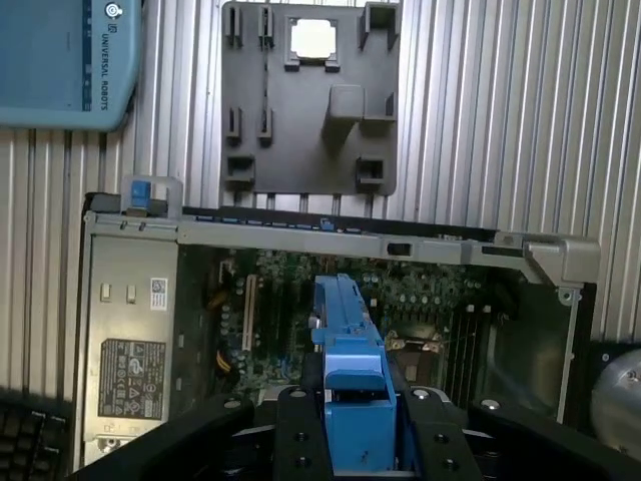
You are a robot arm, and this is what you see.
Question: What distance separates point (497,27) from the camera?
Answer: approx. 47.2 cm

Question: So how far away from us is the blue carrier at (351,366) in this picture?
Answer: approx. 12.0 cm

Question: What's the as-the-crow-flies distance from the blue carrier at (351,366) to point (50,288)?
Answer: approx. 48.5 cm

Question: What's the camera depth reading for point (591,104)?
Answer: approx. 48.3 cm

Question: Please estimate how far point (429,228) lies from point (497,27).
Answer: approx. 26.0 cm

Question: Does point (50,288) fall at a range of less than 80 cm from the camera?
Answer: yes

